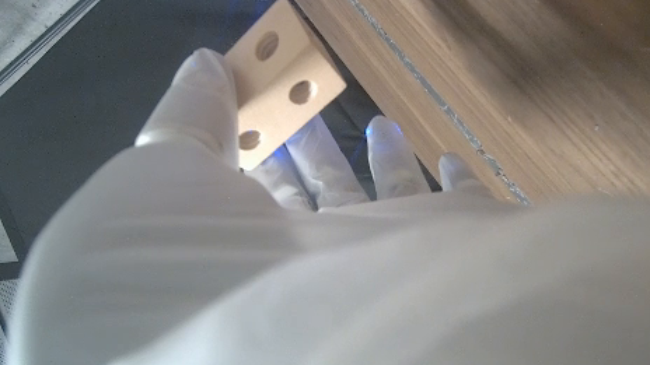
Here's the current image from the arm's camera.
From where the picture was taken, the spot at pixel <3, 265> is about 1.429 meters away.
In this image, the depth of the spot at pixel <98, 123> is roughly 0.749 meters.
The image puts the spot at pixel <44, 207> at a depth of 0.757 meters.
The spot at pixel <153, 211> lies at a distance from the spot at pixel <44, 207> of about 0.919 meters.
